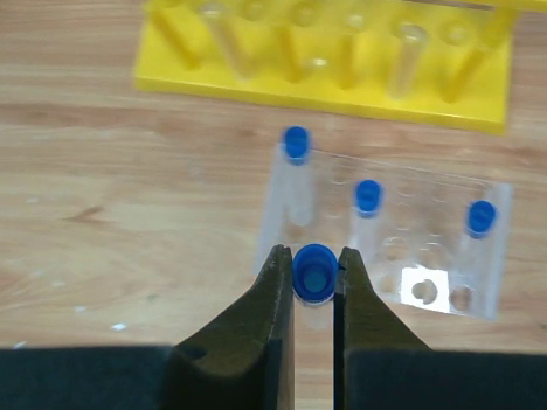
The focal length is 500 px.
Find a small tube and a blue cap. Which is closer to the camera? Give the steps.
Small tube: at (299, 146), depth ≈ 23.0 cm
Blue cap: at (313, 264), depth ≈ 13.1 cm
Compare the depths: 13.1 < 23.0
Closer to the camera: blue cap
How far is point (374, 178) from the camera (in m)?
0.311
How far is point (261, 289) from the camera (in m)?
0.108
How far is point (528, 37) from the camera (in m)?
0.326
